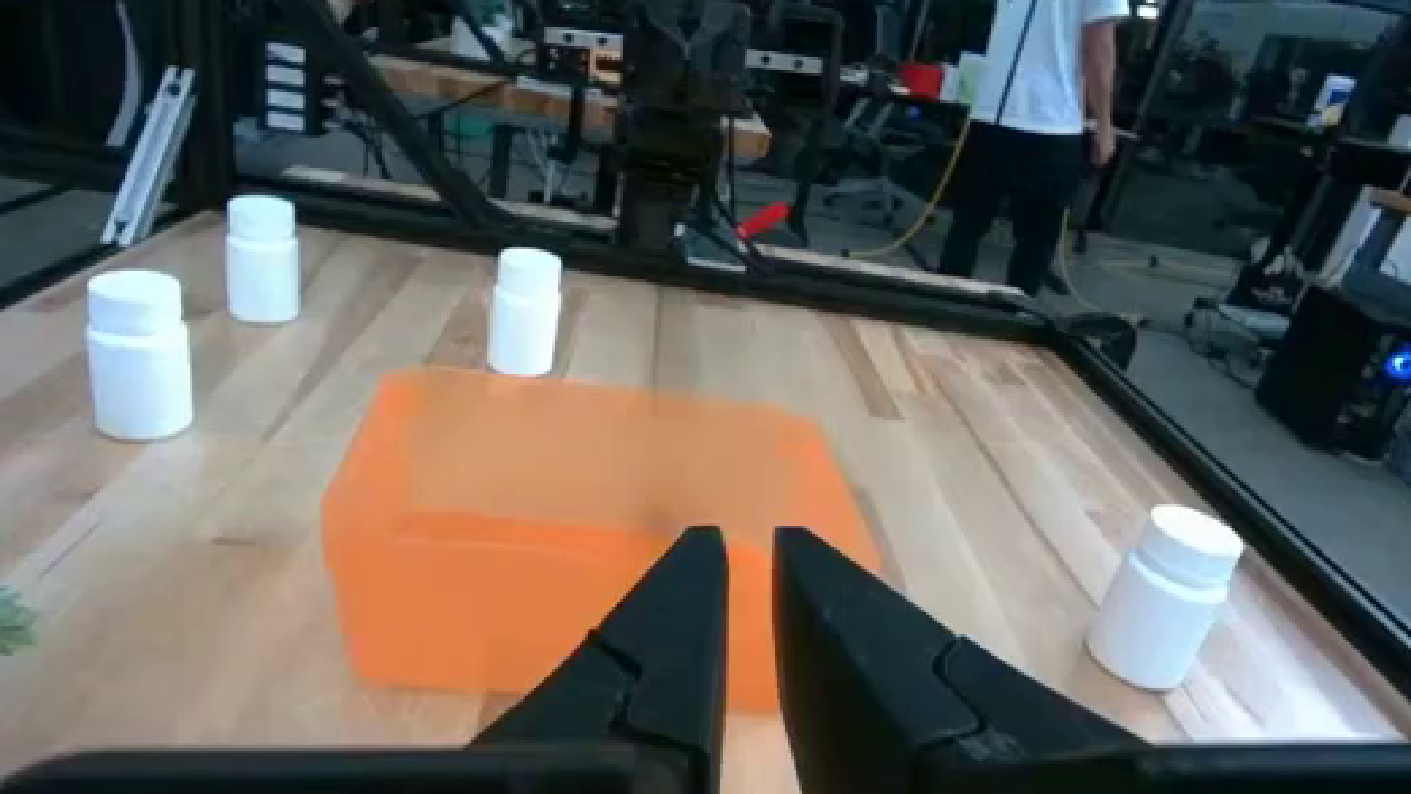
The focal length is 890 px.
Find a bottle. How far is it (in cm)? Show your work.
Pixel: (136, 331)
Opposite edges: (131, 273), (144, 440)
Size in the image = sqrt((144 - 131)^2 + (440 - 273)^2) = 168 px
True size ≈ 7.6 cm
Distance = focal length * true size / size in the image = 890 * 7.6 / 168 = 40.3 cm
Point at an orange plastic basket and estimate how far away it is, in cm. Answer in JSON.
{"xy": [515, 491], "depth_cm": 39.7}
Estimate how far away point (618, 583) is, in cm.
27.4
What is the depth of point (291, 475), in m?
0.40
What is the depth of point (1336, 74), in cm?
348.6
